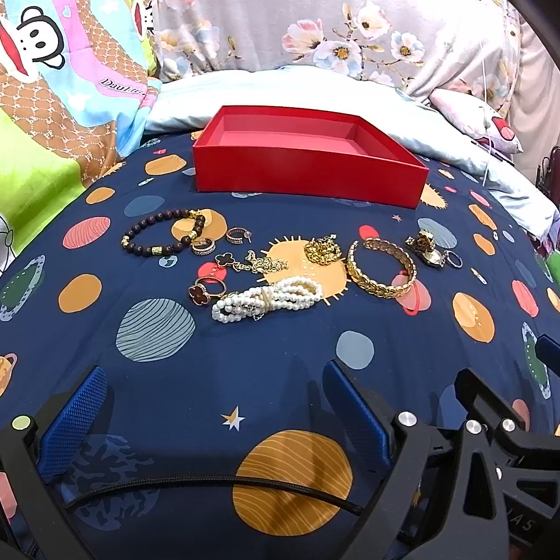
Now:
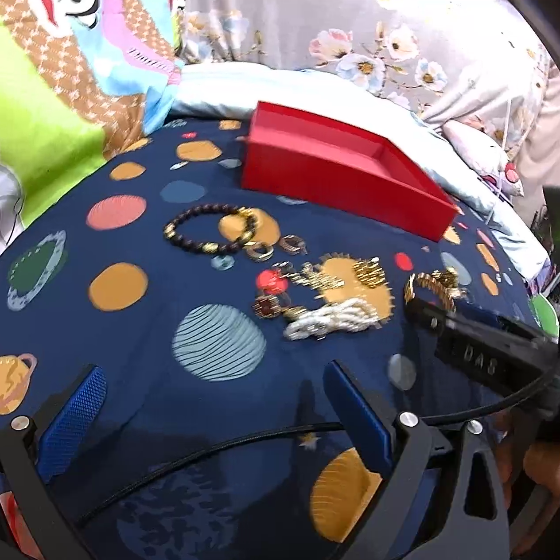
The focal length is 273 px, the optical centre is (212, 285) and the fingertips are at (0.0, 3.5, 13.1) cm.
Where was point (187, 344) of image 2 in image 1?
[126, 334]
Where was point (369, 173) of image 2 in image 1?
[327, 151]
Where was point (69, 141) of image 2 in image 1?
[44, 177]
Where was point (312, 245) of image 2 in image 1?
[258, 233]
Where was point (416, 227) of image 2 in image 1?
[384, 197]
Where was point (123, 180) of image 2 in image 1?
[95, 204]
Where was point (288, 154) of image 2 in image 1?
[237, 151]
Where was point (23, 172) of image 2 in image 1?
[6, 210]
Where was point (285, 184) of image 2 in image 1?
[237, 180]
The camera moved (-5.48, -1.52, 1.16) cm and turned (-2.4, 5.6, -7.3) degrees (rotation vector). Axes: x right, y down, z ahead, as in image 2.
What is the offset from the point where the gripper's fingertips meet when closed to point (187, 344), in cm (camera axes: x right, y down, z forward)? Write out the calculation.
In image 1: (126, 334)
Lens distortion: small
Corrected for the turn = (126, 334) rotated by (2.4, -5.6, 7.3) degrees = (91, 311)
Parallax in x = 91 − 187 = -96 px
Pixels from centre = 91 − 212 = -121 px
Depth = (focal length × move right − pixels from centre × move ahead) ÷ parallax = (273 × (-5.48) − (-121) × 1.16) ÷ (-96) = (-1496.04 − (-140.36)) ÷ (-96) = -1355.68 ÷ (-96) = 14.1 cm
Right of the camera = (x − centre x) × depth ÷ focal length = (187 − 212) × 14.1 ÷ 273 = -1.3 cm
Down from the camera = (y − centre y) × depth ÷ focal length = (344 − 285) × 14.1 ÷ 273 = 3.0 cm
From the fingertips = (right, down, depth) − fingertips = (-1.3, 3.0, 14.1) − (0.0, 3.5, 13.1) = (-1.3, -0.5, 1.0) cm
Is that point where the fingertips would close? maybe
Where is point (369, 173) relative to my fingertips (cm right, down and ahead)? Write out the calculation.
In image 1: (327, 151)
Lens distortion: too large to triangulate
Depth ≈ 20.1 cm
Right of the camera ≈ 14.1 cm
Down from the camera ≈ -10.1 cm
From the fingertips = (right, down, depth) − fingertips = (14.1, -10.1, 20.1) − (0.0, 3.5, 13.1) = (14.1, -13.6, 7.0) cm
Is that point where the fingertips would close? no
